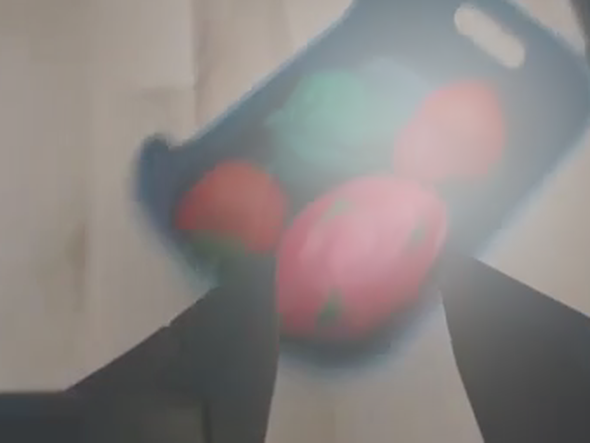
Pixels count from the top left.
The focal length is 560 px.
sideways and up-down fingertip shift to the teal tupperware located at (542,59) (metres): 0.074 to the right, then 0.029 up
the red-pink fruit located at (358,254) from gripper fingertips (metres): 0.065
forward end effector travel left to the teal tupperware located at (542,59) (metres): 0.113
